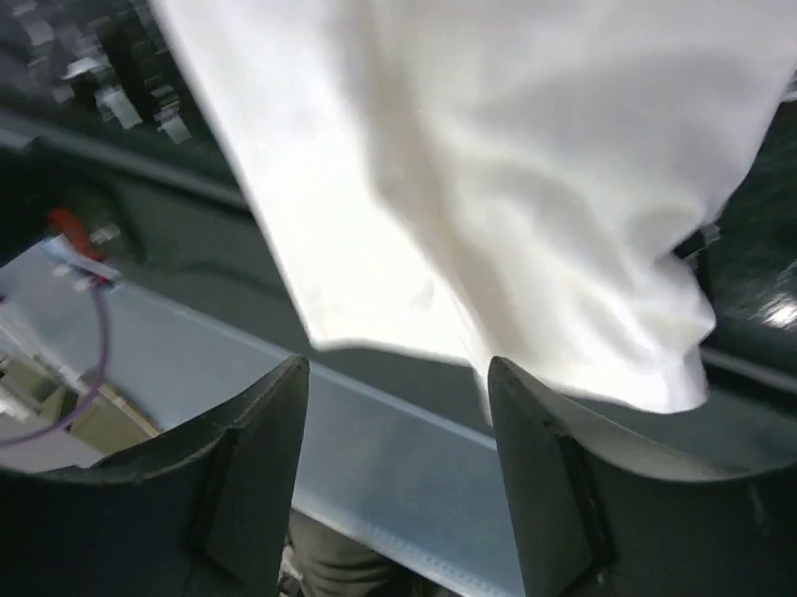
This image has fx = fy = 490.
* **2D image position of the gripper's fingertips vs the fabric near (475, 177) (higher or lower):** lower
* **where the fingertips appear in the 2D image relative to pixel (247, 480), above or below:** above
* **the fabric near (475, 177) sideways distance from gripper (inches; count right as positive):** 1.1
